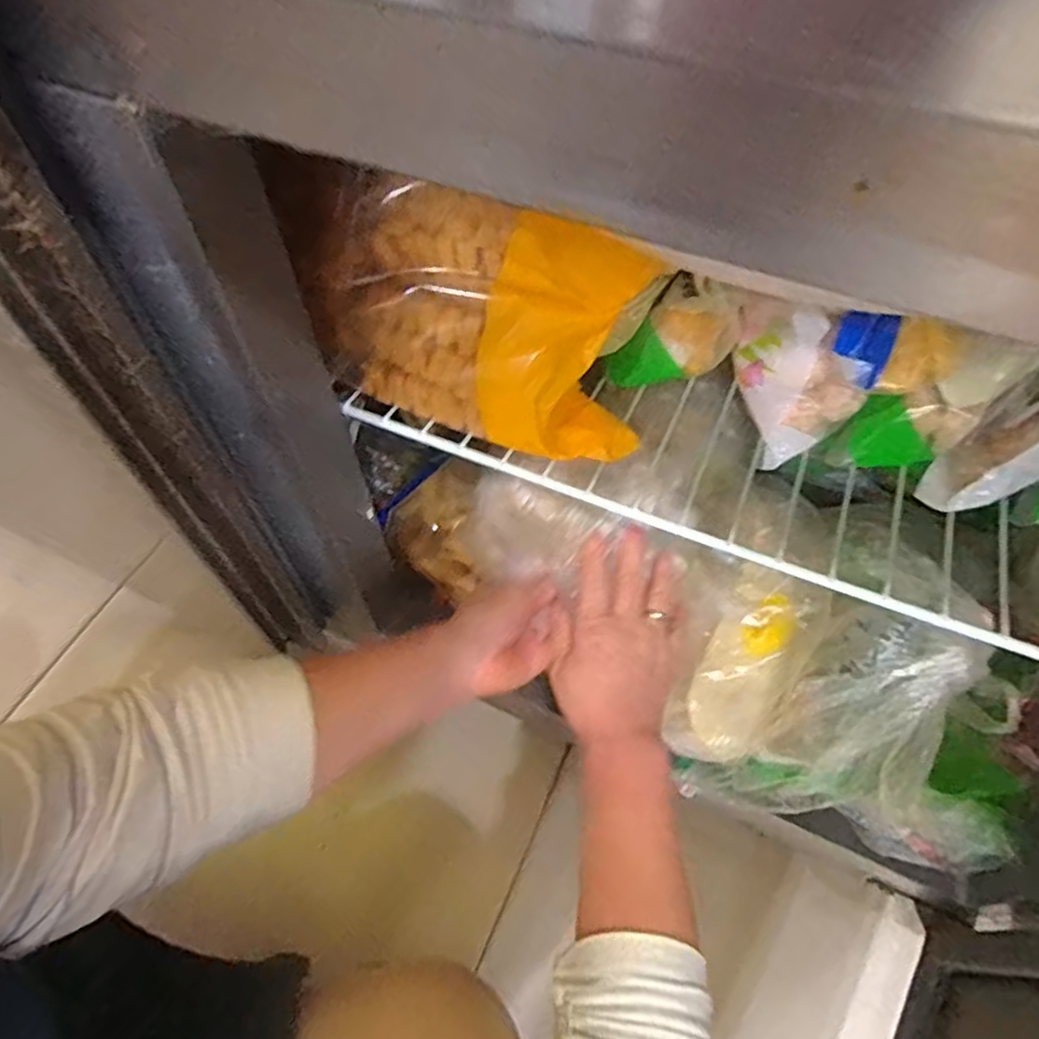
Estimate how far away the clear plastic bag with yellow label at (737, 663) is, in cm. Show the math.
Edge pixels: (756, 566), (724, 763)
True size: about 14.7 cm
Size in pixels = sqrt((756 - 724)^2 + (763 - 566)^2) = 200 px
Focal length: about 670 px
Depth = focal length * true size / size in pixels = 670 * 14.7 / 200 = 49.2 cm
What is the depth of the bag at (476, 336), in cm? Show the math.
Edge pixels: (353, 204), (636, 447)
True size: about 23.4 cm
Size in pixels = sqrt((636 - 353)^2 + (447 - 204)^2) = 373 px
Depth = focal length * true size / size in pixels = 670 * 23.4 / 373 = 42.0 cm
